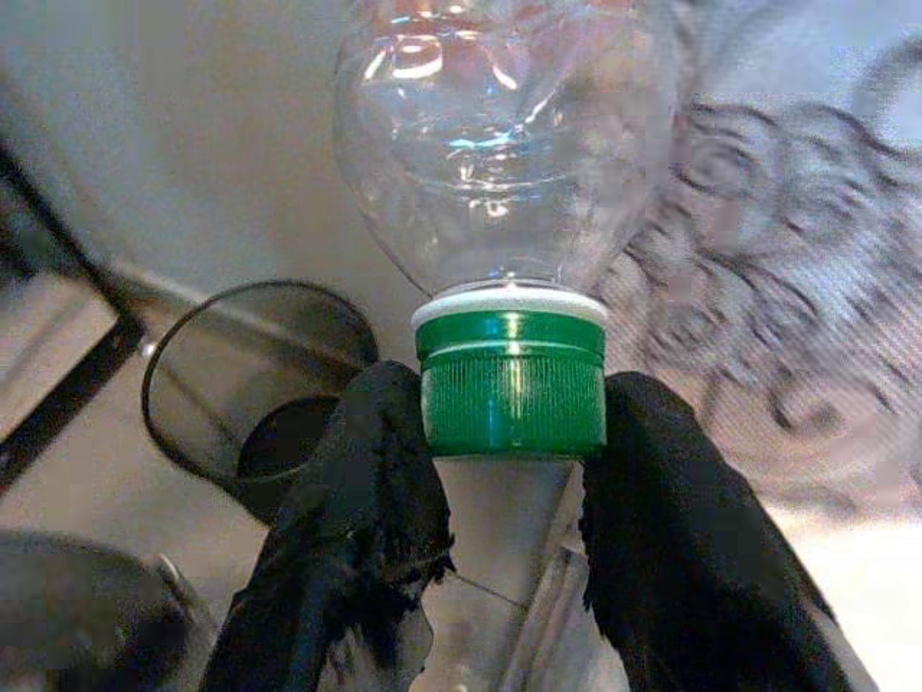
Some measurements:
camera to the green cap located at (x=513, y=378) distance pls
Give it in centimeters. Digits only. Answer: 7.5
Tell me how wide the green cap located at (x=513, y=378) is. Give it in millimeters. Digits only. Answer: 25
